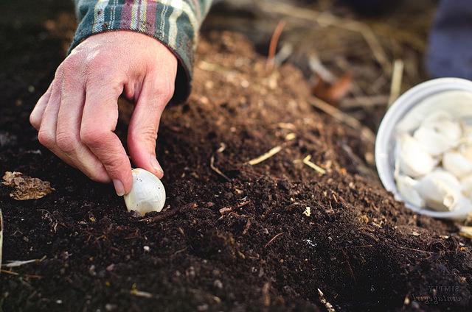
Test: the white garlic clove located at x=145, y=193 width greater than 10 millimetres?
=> yep
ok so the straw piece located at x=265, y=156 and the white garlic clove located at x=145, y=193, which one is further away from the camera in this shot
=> The straw piece is the farther one.
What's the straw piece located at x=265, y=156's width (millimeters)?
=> Around 5 millimetres across.
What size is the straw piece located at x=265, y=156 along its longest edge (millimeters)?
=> Roughly 29 millimetres.
